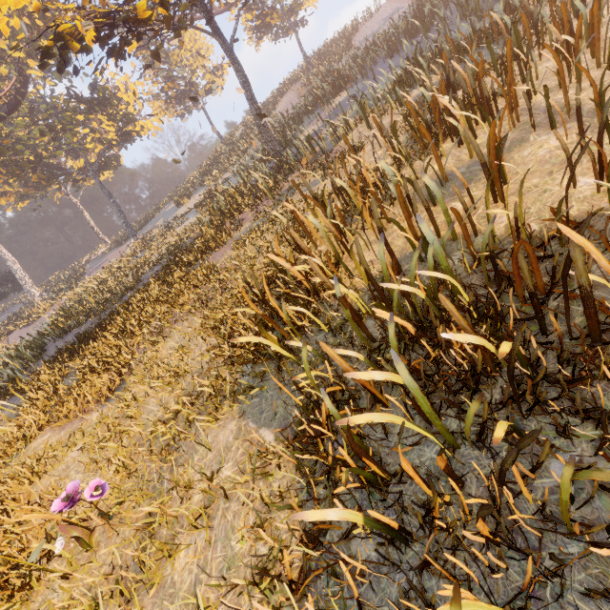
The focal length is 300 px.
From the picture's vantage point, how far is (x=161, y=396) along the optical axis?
6.15 metres

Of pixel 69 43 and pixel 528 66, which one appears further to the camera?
pixel 69 43

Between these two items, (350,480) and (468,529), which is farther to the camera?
(350,480)

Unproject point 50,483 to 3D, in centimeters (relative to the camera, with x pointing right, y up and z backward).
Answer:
(-453, -319, -545)

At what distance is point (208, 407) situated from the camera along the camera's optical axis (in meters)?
4.55

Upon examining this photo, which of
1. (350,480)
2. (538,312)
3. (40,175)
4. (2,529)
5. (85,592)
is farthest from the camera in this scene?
(40,175)

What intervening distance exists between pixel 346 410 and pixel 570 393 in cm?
173

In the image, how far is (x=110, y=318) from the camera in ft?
37.6

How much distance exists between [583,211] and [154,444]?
22.0 ft

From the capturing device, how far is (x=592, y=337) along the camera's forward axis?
2.13m

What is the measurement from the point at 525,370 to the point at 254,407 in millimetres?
3244

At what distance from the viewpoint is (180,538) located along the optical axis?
11.5 feet

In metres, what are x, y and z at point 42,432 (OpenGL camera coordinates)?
(-6.33, -3.07, -7.35)

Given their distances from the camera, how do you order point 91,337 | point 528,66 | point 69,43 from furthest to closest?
point 91,337 → point 69,43 → point 528,66

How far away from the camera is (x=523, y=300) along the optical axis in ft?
9.29

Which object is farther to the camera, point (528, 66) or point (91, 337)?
point (91, 337)

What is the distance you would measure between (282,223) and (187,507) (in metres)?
7.42

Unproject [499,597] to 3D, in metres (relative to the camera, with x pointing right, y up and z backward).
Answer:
(1.13, -1.69, -1.77)

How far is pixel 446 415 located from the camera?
244 cm

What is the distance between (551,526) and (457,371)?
1076mm

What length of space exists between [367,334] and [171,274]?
9.72 meters

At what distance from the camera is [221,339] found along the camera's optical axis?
5.79m

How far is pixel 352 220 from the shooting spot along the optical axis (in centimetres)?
602
